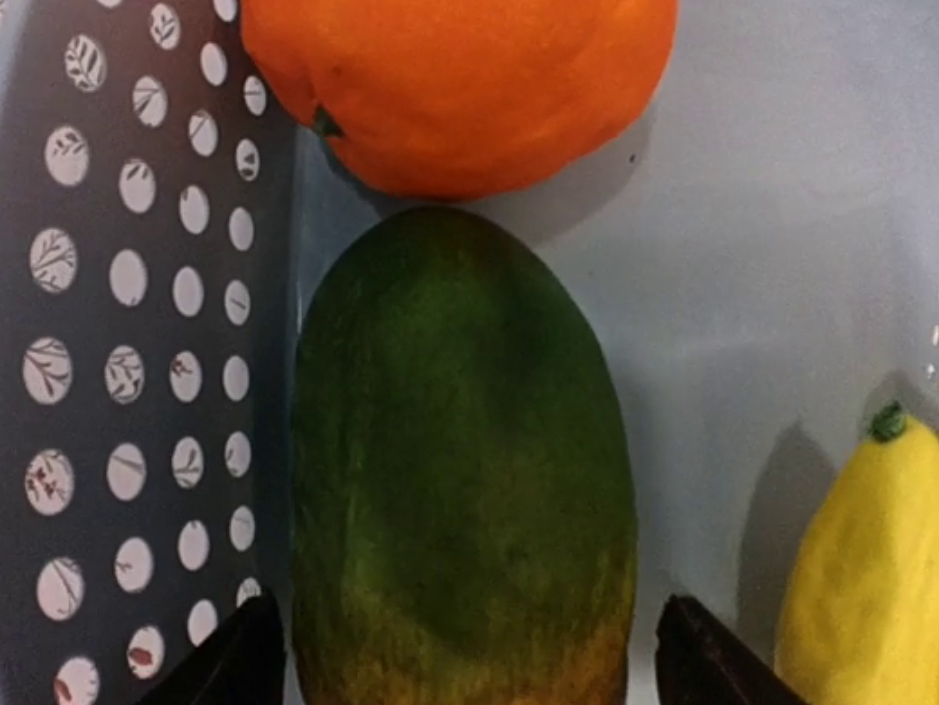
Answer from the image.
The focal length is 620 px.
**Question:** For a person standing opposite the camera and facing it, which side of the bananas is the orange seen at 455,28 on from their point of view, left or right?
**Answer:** right

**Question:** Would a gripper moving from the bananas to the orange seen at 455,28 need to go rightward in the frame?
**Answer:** no

